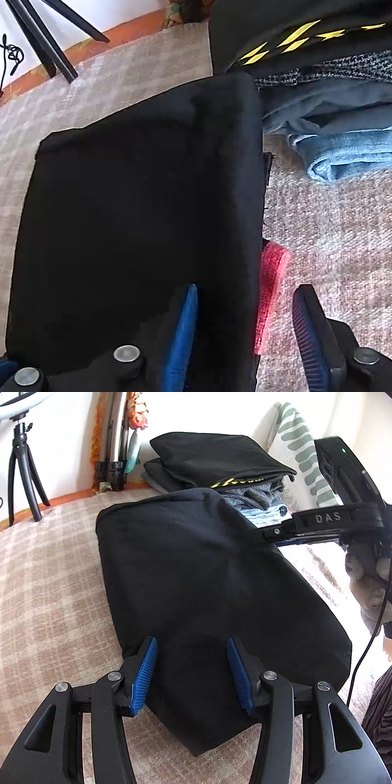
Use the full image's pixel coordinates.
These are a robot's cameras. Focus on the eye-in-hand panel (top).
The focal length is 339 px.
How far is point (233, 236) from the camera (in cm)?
12.4
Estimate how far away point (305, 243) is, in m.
0.166
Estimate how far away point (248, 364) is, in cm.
11.3
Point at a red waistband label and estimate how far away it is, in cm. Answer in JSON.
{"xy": [271, 289], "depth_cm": 15.3}
